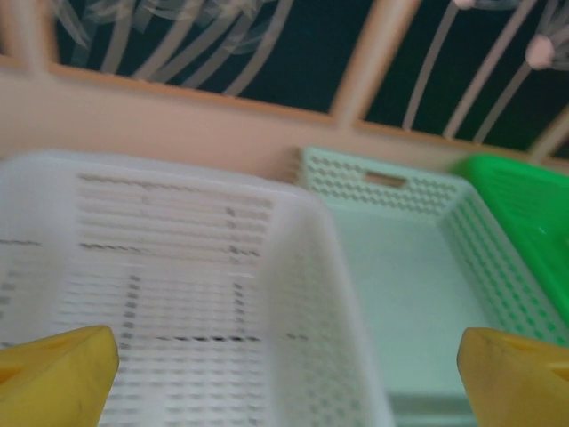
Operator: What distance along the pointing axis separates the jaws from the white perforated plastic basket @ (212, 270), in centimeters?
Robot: Estimated 22.5 centimeters.
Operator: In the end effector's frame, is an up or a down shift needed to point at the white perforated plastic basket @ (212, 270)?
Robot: In the tool frame, pointing straight at the white perforated plastic basket @ (212, 270) requires the gripper to move down.
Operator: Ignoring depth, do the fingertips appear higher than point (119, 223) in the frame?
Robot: No.
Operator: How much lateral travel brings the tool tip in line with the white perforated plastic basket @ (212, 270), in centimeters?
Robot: Roughly 7.4 centimeters to the left for the white perforated plastic basket @ (212, 270).
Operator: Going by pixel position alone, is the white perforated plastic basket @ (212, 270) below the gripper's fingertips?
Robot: No.
